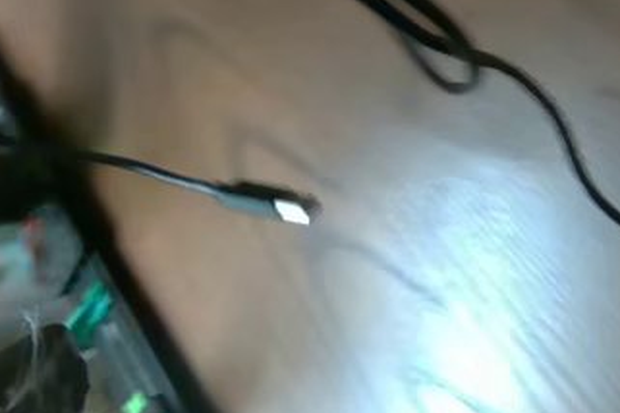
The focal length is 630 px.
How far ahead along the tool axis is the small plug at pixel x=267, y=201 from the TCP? The small plug at pixel x=267, y=201: 283 mm.
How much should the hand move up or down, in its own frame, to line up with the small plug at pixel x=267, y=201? The gripper should go 127 mm down.
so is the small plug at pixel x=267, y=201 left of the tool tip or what Yes.
